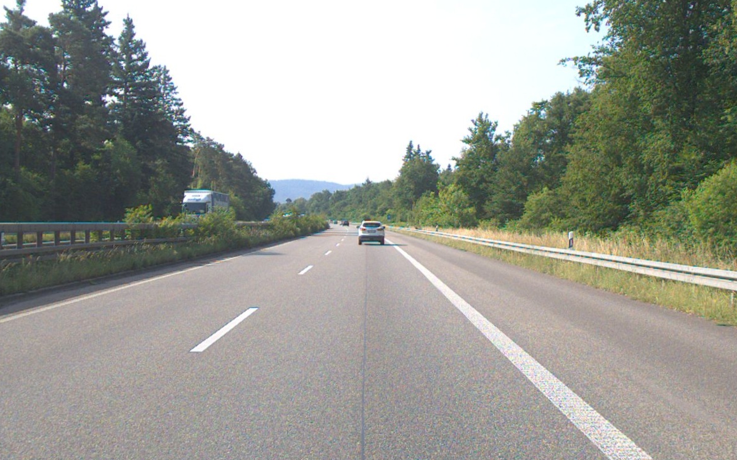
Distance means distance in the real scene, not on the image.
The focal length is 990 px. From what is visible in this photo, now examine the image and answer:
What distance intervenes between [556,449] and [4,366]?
6240 mm

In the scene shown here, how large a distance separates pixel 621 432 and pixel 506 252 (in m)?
36.2

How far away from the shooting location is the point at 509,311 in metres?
17.0

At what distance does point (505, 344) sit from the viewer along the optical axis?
12.4 meters

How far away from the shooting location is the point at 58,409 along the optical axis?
26.6 ft

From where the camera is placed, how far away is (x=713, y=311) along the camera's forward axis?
53.9 feet

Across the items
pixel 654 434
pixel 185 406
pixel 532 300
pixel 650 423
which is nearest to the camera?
pixel 654 434

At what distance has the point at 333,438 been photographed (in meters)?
6.95

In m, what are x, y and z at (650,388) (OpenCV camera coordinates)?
(2.62, 1.40, 9.19)

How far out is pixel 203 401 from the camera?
27.8 feet

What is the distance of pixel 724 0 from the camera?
204 ft

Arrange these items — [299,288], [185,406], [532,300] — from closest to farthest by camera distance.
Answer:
1. [185,406]
2. [532,300]
3. [299,288]

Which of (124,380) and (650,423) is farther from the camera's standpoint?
(124,380)

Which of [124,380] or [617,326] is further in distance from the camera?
[617,326]

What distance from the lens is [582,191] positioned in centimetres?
6955

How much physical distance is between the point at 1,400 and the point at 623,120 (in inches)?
2407

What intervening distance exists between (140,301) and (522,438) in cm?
1272

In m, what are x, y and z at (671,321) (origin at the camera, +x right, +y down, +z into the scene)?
(4.70, 1.36, 15.32)

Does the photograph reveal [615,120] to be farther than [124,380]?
Yes

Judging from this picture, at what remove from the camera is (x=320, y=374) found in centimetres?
996

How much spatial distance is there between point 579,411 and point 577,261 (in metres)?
20.3

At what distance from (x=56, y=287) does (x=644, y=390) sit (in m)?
15.0

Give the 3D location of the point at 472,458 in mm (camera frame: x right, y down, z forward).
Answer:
(677, 1415, 6454)
